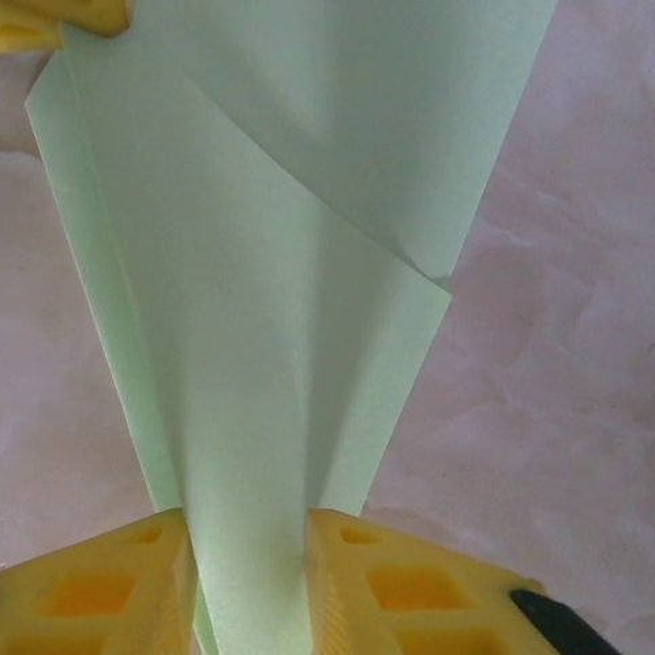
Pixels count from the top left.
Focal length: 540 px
> What is the remaining forward travel for the fingers to reach the light green paper sheet seen at 266,335?
0.025 m.
> Find the gripper displacement, left-right and up-down in the camera view, that aligns it with the light green paper sheet seen at 266,335.
I'd say 0.003 m right and 0.027 m up.
